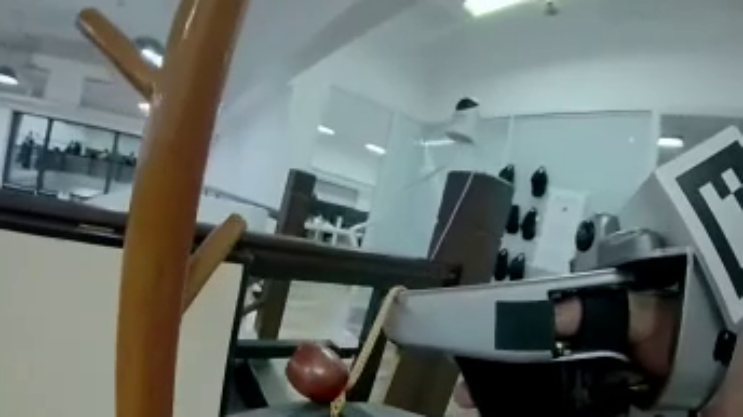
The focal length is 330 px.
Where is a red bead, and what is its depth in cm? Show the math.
Pixel: (318, 374)
Edge pixels: (287, 362), (346, 382)
Apparent size = √((346 - 287)² + (382 - 362)²) = 62 px
Actual size ≈ 2.1 cm
Distance from the camera = focal length · actual size / apparent size = 330 · 2.1 / 62 = 11.2 cm
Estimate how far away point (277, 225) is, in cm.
216.9
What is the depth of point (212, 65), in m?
0.133
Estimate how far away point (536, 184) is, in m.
2.509
